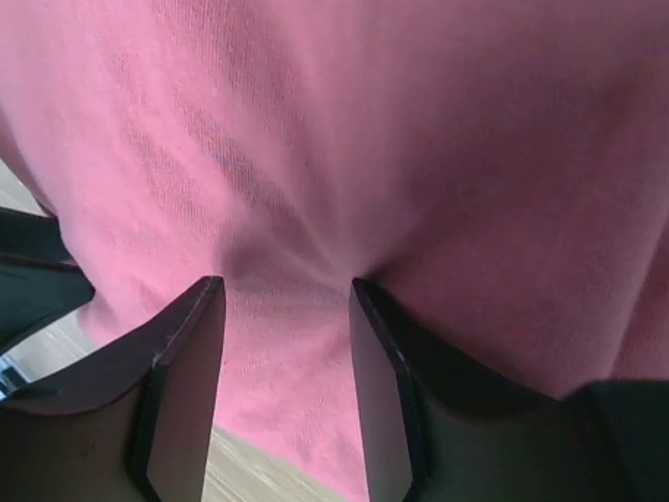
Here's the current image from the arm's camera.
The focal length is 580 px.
Query: The salmon-red t-shirt located at (338, 46) further away than the surface at (377, 273)? Answer yes or no.
Result: no
Query: What distance separates the surface at (555, 344) from the camera? Roughly is fine. Write numbers in words.
Result: one hundred eleven millimetres
Query: Could you figure out which of the surface at (63, 13) and the surface at (211, 479) is farther away?
Result: the surface at (211, 479)
